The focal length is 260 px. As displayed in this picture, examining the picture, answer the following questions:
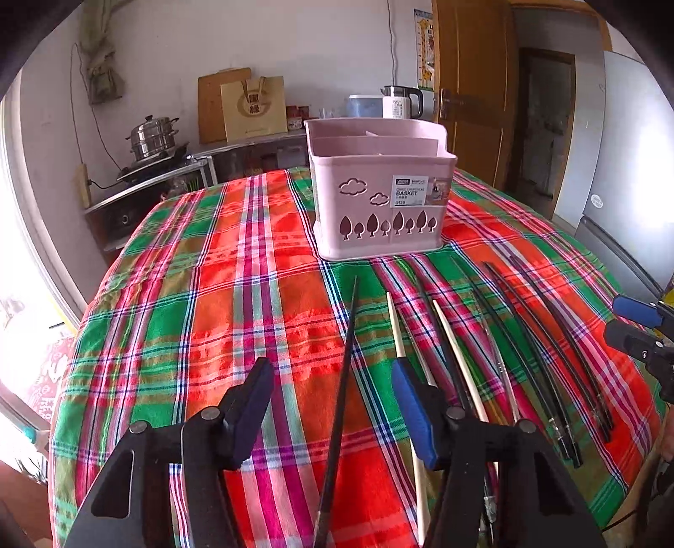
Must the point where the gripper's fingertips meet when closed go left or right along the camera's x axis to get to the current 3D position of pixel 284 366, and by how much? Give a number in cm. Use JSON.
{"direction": "left", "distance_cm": 3.5}

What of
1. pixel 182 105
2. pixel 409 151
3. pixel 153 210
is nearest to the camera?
pixel 409 151

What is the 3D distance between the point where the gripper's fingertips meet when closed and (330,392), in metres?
0.04

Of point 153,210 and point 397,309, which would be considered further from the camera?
point 153,210

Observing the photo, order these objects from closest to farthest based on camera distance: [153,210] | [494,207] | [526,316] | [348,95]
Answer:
1. [526,316]
2. [494,207]
3. [153,210]
4. [348,95]

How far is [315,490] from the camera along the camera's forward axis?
0.12 m

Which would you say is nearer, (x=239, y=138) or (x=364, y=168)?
(x=364, y=168)

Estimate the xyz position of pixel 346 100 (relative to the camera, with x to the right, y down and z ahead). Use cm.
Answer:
(7.4, -119.3, 126.1)

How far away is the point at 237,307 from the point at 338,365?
10.7 centimetres

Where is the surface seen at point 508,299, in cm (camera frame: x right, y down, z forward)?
(17.3, 0.4, 21.6)

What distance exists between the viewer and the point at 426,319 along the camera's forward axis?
0.21 meters

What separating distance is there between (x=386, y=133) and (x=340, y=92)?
140.6 centimetres

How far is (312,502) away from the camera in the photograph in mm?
109

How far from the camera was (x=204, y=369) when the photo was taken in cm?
17.6

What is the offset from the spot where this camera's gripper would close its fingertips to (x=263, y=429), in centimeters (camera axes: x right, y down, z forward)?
(-4.4, 4.9, 1.2)

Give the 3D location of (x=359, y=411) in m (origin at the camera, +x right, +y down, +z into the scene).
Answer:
(0.017, 0.074, 0.153)

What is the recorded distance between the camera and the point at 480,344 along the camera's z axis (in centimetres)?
18.4

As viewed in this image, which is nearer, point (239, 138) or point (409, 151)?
point (409, 151)

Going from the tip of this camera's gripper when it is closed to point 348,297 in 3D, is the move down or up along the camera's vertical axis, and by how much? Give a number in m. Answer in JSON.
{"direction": "up", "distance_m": 0.033}

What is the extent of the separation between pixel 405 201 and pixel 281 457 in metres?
0.24

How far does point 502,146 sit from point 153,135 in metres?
2.14

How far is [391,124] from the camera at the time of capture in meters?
0.26

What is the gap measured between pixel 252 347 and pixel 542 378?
237 mm

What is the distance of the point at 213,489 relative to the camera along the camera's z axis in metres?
0.04

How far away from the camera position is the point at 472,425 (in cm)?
6.5

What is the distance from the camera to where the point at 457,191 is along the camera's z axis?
43.2cm

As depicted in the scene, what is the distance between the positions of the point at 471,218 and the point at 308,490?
38.7cm
